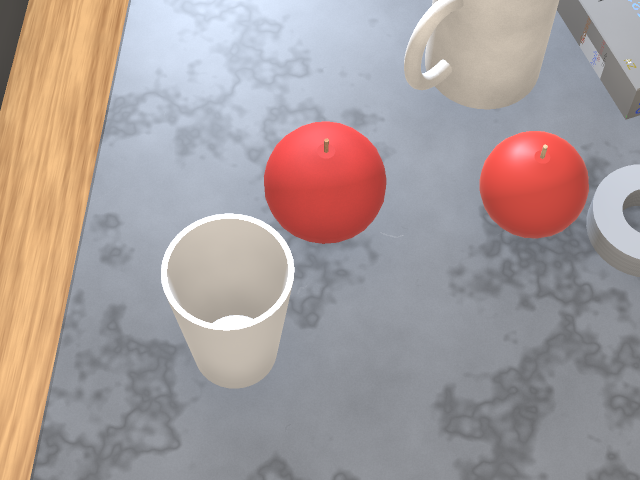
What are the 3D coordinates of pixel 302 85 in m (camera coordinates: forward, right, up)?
(0.785, -0.011, 0.097)

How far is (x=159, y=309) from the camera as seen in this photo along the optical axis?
0.70 m

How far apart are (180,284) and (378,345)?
0.12 metres

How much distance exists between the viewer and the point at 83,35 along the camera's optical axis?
170.2 centimetres

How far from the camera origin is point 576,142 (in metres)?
0.77

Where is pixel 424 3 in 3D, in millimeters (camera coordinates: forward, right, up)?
(821, 69, 155)

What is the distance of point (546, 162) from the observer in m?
0.69

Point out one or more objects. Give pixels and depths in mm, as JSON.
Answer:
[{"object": "mug", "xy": [480, 49], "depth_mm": 730}]

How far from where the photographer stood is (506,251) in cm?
72.7

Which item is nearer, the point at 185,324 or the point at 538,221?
the point at 185,324

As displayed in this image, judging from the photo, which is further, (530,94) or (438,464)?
(530,94)

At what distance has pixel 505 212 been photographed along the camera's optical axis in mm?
699

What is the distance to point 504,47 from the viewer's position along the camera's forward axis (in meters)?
0.73

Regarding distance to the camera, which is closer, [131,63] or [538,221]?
[538,221]

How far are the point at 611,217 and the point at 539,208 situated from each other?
0.05m

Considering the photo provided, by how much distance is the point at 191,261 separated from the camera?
642 millimetres

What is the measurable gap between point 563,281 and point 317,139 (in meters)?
0.17

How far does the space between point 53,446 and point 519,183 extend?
0.29m
